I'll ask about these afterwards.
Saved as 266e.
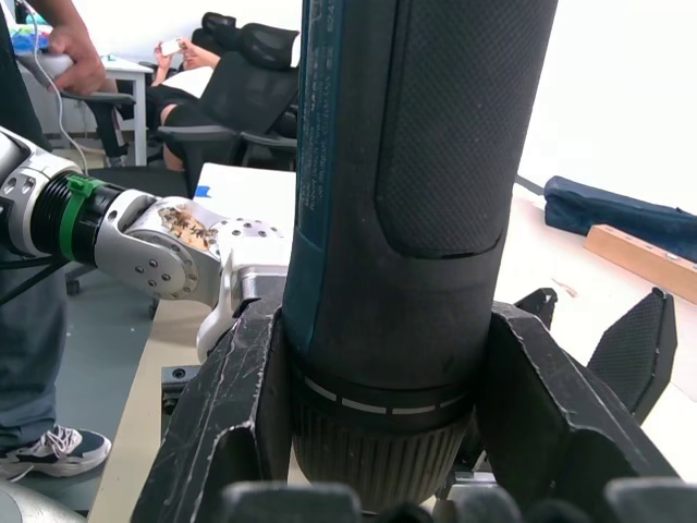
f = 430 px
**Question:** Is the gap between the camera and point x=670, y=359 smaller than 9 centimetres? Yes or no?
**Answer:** no

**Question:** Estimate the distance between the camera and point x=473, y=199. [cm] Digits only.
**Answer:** 6.3

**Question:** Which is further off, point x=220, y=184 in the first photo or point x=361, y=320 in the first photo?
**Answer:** point x=220, y=184 in the first photo

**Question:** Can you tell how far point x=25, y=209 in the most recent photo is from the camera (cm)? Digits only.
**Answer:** 25.3

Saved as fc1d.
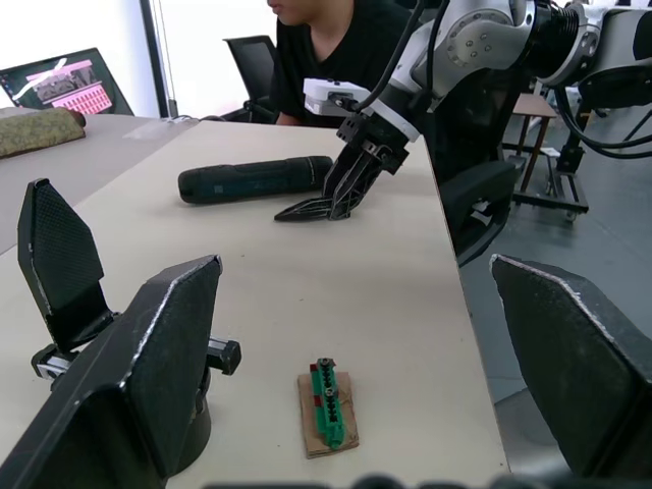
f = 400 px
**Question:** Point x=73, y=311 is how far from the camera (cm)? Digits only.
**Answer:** 16.5

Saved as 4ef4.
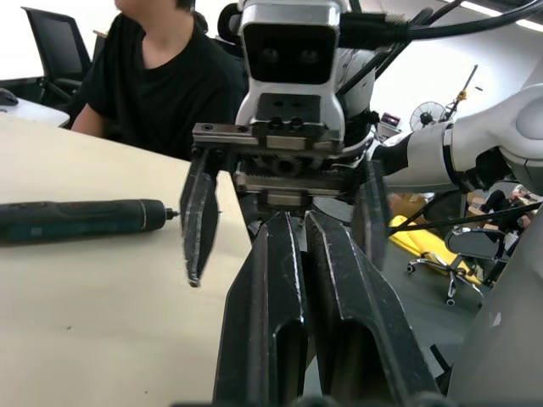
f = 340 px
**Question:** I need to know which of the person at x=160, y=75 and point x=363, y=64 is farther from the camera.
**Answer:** person at x=160, y=75

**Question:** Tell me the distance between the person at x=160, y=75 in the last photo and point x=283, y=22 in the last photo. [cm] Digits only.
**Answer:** 81.3

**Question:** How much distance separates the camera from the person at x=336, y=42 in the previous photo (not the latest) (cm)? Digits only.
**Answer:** 84.9

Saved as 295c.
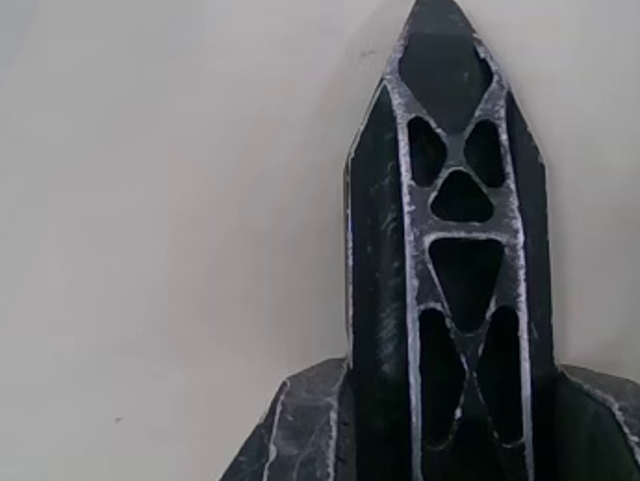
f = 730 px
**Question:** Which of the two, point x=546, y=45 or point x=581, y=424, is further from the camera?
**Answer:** point x=546, y=45

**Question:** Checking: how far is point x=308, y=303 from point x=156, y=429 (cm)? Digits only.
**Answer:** 2.8

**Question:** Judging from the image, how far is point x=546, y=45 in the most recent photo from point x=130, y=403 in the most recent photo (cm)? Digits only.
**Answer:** 7.8

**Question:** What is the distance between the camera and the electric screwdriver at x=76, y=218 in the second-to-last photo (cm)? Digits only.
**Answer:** 33.3

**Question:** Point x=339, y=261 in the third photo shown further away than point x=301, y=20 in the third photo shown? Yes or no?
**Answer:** no

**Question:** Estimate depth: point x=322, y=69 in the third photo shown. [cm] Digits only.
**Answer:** 15.4

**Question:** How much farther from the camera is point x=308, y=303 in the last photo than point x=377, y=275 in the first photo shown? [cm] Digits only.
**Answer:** 3.8

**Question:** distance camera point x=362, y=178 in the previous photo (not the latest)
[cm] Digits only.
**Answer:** 16.7

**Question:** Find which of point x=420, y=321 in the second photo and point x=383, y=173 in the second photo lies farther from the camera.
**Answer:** point x=383, y=173 in the second photo

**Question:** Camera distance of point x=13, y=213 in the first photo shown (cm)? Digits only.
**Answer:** 25.4

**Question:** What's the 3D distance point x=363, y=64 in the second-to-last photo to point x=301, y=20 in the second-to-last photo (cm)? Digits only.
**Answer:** 12.0

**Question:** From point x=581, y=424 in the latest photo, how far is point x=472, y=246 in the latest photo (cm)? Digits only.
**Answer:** 2.5

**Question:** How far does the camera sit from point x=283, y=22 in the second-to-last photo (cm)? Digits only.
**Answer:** 13.2

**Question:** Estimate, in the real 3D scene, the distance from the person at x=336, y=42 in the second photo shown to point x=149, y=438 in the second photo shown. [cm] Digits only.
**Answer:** 91.0

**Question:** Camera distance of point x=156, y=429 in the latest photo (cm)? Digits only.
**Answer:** 10.4

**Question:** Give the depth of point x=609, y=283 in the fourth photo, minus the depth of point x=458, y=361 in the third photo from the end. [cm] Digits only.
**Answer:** -15.6

